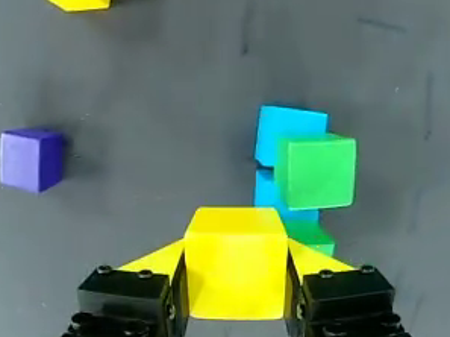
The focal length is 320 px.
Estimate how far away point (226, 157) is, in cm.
18.2
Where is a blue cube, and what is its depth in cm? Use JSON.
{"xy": [279, 122], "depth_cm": 15.3}
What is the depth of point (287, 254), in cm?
9.3
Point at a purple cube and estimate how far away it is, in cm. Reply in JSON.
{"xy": [31, 152], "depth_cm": 14.2}
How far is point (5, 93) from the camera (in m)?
0.165
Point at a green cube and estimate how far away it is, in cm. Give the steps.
Location: (317, 164)
Edge pixels: (315, 135), (315, 208)
Size in the image = 208 − 135 = 73 px
Actual size ≈ 3.1 cm
Depth = focal length × actual size / size in the image = 320 × 3.1 / 73 = 13.6 cm
